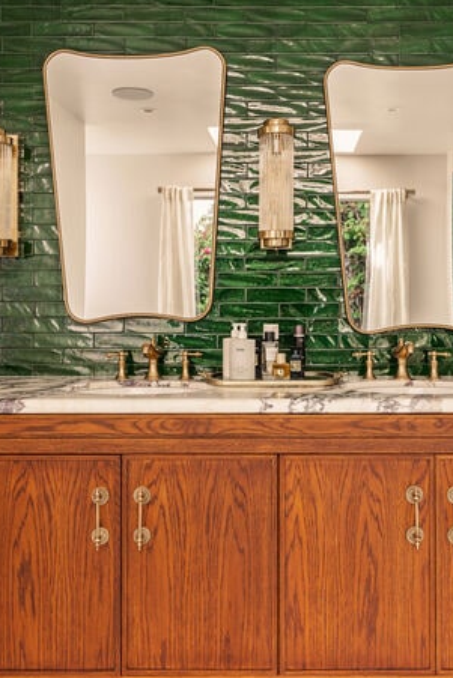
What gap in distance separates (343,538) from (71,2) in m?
2.08

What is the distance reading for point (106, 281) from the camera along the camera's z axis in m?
3.01

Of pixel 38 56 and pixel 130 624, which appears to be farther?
pixel 38 56

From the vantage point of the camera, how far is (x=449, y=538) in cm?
234

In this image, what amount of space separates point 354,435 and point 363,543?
1.00 feet

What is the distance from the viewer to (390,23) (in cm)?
293

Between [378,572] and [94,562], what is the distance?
0.80 meters

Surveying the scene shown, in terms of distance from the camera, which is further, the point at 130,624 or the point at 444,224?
the point at 444,224

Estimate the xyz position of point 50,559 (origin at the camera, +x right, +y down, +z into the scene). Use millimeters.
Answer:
(-493, 621, 2414)

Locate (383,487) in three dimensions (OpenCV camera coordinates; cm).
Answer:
(44, 42, 236)

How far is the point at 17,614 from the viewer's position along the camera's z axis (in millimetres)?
2421

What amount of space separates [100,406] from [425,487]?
3.11 feet

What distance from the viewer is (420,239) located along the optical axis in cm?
293

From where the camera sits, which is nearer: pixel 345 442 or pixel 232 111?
pixel 345 442

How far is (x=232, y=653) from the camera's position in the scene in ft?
7.84

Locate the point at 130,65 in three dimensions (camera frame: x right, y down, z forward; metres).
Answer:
(-0.34, -0.98, 2.97)

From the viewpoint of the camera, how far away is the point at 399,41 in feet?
9.59

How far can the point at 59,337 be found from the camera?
9.92ft

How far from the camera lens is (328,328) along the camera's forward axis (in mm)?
2961

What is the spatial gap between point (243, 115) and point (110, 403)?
1207 mm

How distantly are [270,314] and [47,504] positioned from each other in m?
1.03
